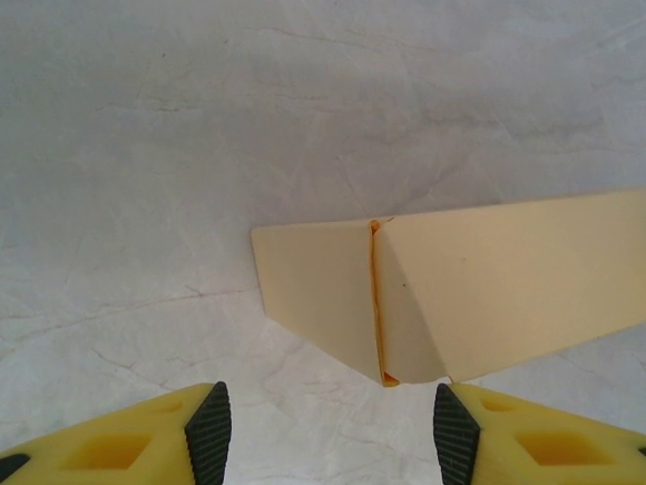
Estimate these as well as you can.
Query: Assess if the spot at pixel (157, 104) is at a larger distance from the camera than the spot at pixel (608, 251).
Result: Yes
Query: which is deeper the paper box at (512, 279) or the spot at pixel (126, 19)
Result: The spot at pixel (126, 19)
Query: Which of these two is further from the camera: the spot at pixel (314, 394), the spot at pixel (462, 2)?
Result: The spot at pixel (462, 2)
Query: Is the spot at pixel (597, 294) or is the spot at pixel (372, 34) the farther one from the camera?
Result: The spot at pixel (372, 34)
